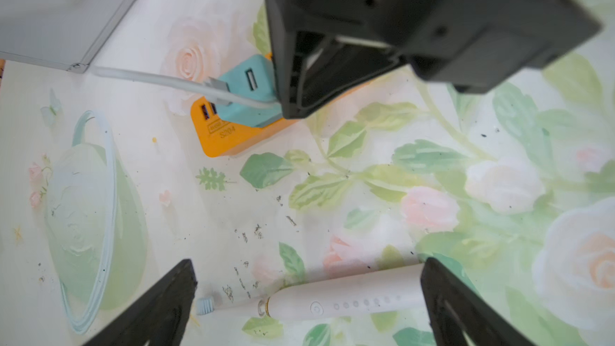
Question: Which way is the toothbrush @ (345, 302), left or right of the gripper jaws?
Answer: Right

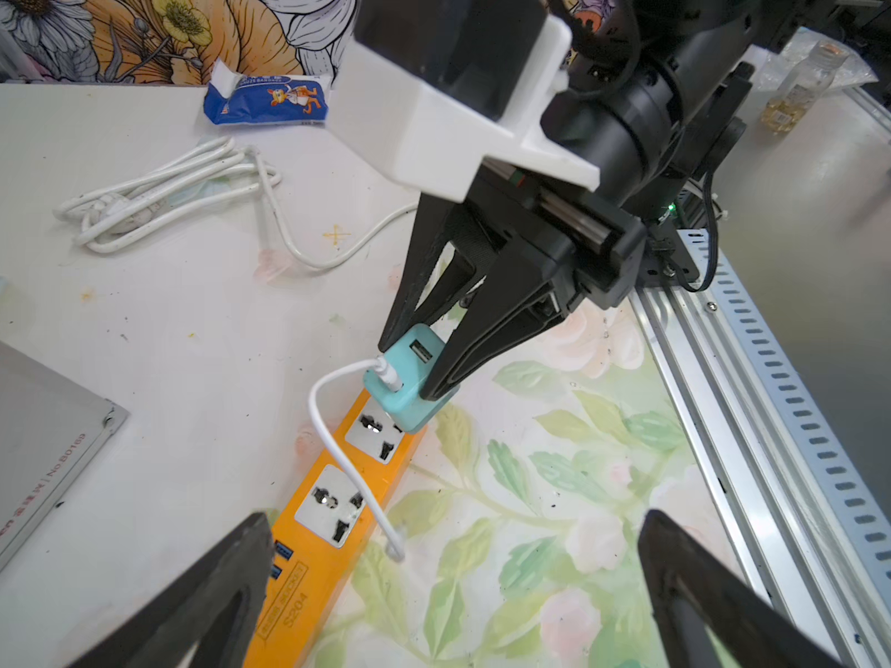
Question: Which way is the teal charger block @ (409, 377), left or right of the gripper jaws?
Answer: Left

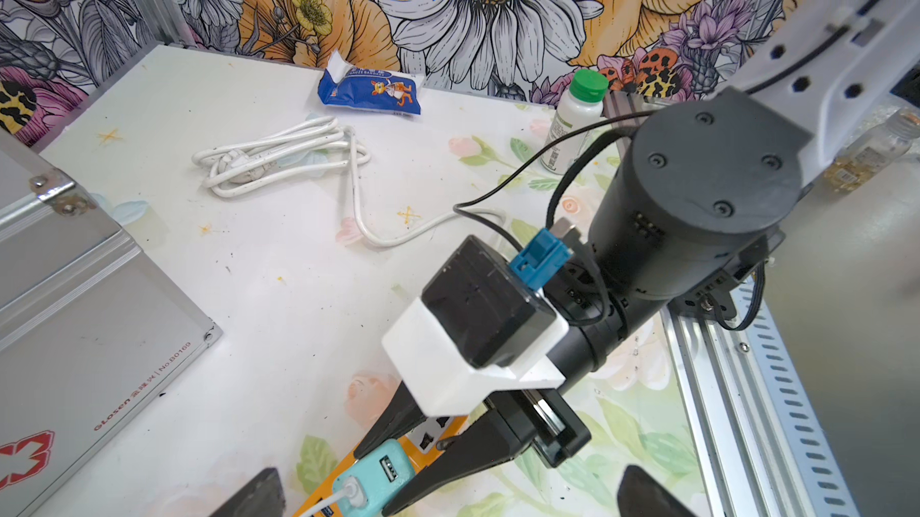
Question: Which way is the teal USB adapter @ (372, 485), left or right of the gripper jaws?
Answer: Left

